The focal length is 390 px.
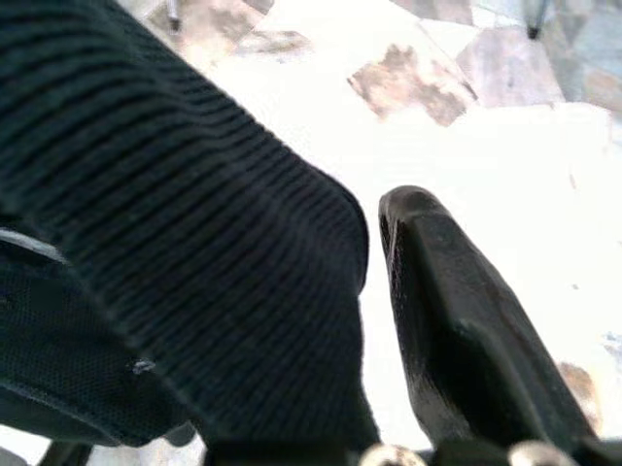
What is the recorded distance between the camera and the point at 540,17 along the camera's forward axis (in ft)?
3.648

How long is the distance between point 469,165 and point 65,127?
97.8 centimetres

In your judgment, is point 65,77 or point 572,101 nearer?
point 65,77

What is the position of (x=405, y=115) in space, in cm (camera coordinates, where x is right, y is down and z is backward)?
(23.8, -28.7, -100.4)

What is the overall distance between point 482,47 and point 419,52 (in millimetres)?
186

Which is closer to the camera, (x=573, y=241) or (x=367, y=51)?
(x=573, y=241)

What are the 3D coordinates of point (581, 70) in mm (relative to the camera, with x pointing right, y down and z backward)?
(742, -433, -1083)

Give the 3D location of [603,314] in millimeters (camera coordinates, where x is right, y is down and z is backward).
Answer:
(586, 176, -791)

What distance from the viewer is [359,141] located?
3.171 ft

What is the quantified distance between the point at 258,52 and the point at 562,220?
0.889 metres

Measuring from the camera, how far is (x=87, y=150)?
63 millimetres

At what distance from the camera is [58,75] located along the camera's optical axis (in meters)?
0.061

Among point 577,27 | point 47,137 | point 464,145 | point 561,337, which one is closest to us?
point 47,137

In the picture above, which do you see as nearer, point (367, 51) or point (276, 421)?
point (276, 421)

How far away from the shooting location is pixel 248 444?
54 mm

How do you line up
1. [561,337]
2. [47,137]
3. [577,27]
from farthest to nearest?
[577,27] > [561,337] > [47,137]

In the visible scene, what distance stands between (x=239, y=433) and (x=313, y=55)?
1.157m

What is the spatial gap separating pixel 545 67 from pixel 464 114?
0.310 meters

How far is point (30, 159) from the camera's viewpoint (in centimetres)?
6.1

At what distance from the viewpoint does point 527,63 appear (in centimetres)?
109.3

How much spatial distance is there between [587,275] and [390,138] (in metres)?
0.524

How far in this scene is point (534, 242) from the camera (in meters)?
0.857

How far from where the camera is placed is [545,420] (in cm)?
6.3
